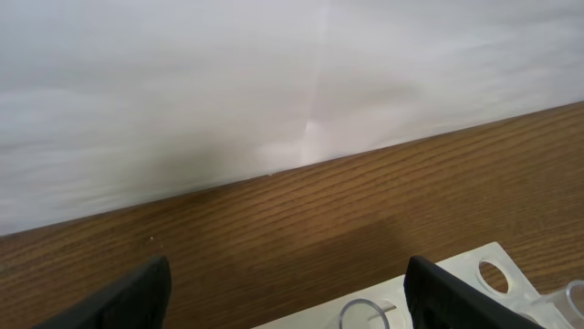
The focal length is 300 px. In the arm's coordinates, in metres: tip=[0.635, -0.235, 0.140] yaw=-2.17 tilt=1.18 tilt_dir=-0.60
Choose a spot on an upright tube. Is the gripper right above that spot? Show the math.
Upright tube: at (365, 313)
Spot straight below the gripper: below the image
Error right in the image: about 0.061 m
Error up in the image: about 0.025 m
Image right, in the arm's axes = (cos(yaw), sin(yaw)) = (cos(-2.17), sin(-2.17)) = (-0.564, -0.826)
Image up, in the arm's axes = (-sin(yaw), cos(yaw)) = (0.826, -0.564)
Move = error right * image right + error up * image up = 0.061 * (-0.564, -0.826) + 0.025 * (0.826, -0.564) = (-0.014, -0.064) m
Target = tip + move = (0.635, -0.235) + (-0.014, -0.064) = (0.621, -0.299) m
Distance to move = sqrt((-0.014)^2 + (-0.064)^2) = 0.066 m
Lined up (within 0.02 m)? 0.066 >= 0.02, so no
